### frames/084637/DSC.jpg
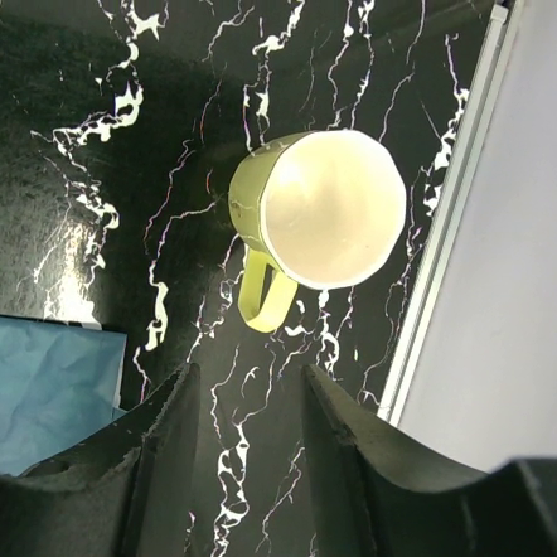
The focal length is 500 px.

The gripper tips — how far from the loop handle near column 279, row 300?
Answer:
13.3cm
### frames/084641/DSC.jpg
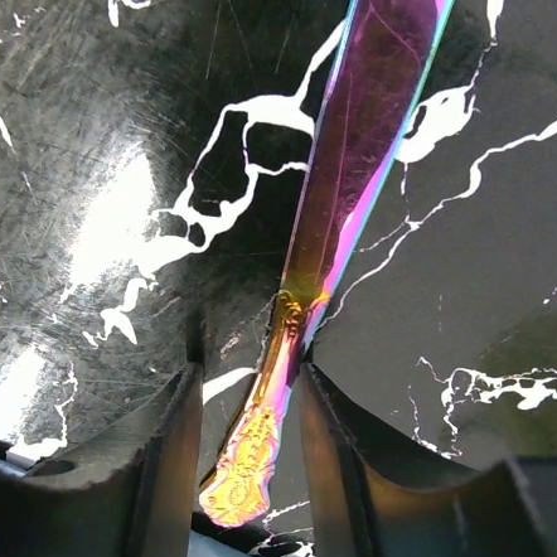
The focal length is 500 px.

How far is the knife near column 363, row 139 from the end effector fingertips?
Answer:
7.4cm
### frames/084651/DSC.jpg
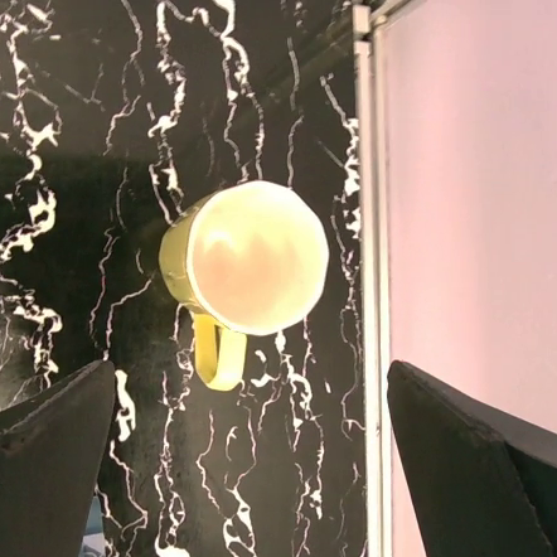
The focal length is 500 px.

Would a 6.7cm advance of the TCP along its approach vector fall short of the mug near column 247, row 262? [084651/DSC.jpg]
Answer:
yes
